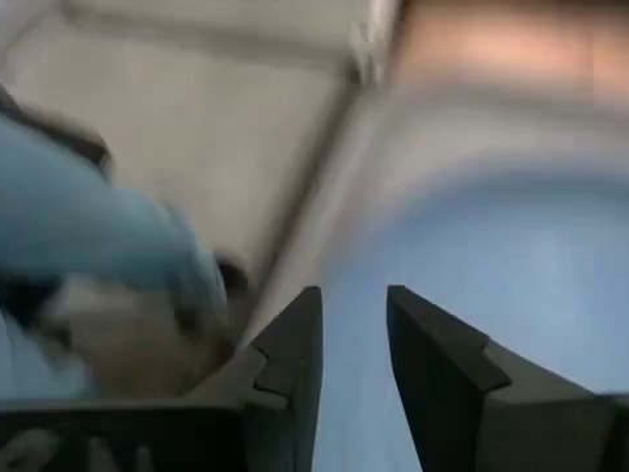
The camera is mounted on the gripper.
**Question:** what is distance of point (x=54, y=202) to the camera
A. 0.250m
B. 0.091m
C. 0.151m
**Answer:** C. 0.151m

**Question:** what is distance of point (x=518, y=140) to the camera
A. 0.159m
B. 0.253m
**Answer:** B. 0.253m

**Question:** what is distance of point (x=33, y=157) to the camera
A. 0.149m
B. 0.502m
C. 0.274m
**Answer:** A. 0.149m

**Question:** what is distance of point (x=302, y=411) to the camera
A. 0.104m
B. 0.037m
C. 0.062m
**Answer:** C. 0.062m

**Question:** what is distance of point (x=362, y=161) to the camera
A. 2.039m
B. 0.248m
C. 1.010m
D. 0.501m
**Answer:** B. 0.248m

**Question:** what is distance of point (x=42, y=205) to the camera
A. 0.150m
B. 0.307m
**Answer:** A. 0.150m

